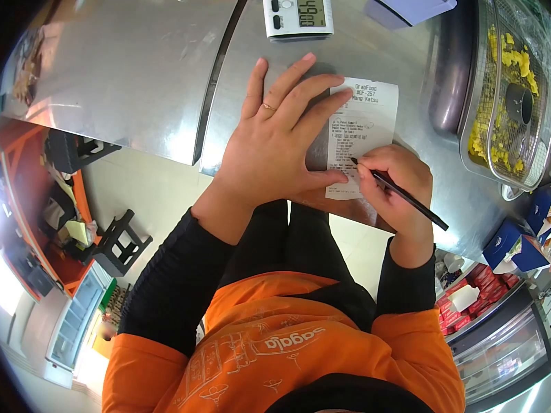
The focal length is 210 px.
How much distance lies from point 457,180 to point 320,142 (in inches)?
8.86

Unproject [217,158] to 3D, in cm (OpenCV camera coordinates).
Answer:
(-7.1, -5.8, 24.5)

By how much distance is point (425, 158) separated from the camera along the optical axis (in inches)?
8.76

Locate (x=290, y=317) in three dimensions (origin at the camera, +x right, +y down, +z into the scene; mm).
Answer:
(20, 168, 288)

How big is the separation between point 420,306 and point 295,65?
16.78 inches

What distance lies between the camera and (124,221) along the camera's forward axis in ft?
4.601

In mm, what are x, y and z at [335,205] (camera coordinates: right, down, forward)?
(83, -2, 282)

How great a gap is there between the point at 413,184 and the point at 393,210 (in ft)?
0.151

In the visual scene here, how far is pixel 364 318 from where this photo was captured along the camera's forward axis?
37.2cm

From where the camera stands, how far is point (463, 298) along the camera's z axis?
0.907 meters

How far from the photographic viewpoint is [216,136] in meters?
0.237

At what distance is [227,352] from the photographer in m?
0.188

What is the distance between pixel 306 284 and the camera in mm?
446

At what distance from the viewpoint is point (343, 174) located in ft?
0.806

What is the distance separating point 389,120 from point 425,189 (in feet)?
0.293

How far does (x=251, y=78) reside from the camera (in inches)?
7.41
